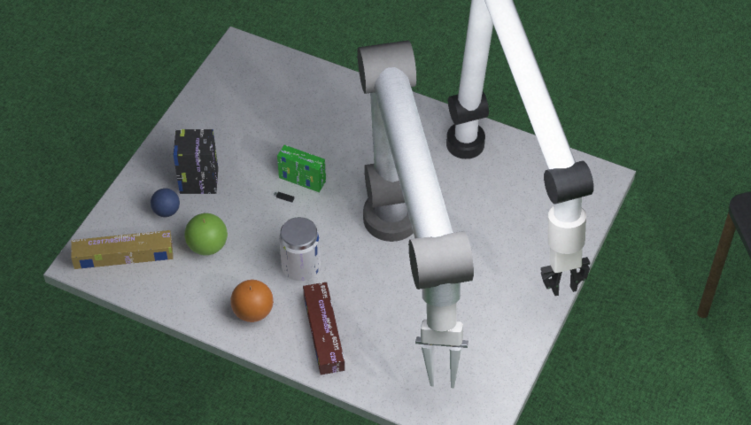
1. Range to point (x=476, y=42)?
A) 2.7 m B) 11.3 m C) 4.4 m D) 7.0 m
A) 2.7 m
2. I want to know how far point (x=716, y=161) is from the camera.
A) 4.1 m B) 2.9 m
A) 4.1 m
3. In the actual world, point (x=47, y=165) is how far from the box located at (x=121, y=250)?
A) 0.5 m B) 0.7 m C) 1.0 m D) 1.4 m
D) 1.4 m
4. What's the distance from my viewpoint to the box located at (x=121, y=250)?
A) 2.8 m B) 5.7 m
A) 2.8 m
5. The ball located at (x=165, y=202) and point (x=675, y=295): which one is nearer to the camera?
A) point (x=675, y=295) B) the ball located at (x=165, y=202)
B) the ball located at (x=165, y=202)
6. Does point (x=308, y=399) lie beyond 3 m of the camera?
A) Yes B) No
A) Yes
